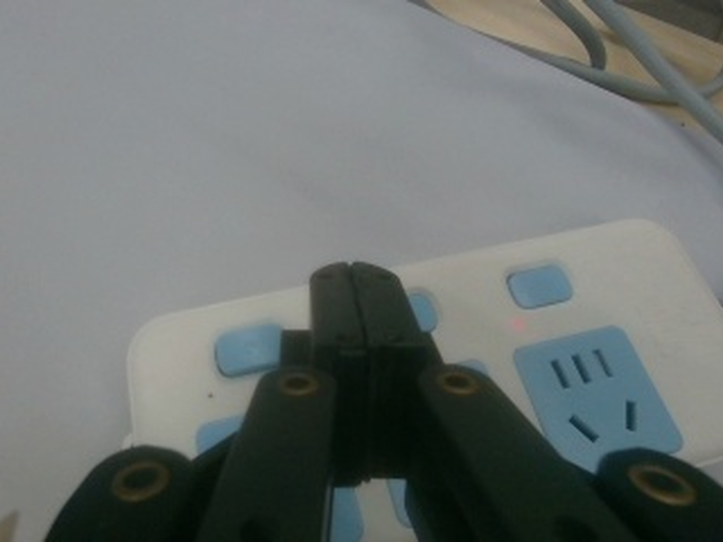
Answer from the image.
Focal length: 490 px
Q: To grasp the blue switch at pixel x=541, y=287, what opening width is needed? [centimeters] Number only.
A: 1.0
